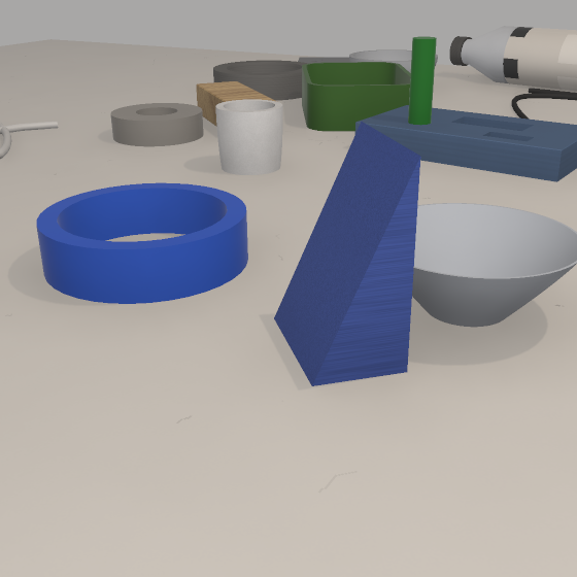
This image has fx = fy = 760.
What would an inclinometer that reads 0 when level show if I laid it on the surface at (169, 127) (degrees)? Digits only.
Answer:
90
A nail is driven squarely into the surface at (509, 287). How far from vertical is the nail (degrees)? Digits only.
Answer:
54
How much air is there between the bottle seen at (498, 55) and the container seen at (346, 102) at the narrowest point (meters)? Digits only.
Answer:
0.135
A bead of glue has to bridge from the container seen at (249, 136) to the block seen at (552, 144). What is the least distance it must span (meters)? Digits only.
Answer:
0.064
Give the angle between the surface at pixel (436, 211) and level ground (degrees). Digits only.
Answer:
56
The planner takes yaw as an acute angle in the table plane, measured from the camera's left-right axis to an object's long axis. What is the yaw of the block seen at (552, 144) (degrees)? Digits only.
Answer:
36
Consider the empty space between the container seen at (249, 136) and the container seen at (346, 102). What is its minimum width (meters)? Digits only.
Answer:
0.097
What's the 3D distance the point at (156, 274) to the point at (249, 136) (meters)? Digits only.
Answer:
0.191
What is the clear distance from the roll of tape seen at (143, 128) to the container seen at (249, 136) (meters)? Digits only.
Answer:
0.066
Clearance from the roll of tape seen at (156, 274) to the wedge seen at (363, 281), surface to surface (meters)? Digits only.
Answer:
0.039
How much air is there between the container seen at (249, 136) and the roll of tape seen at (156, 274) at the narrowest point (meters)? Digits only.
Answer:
0.102
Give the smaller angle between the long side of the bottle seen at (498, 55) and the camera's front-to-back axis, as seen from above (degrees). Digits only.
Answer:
48
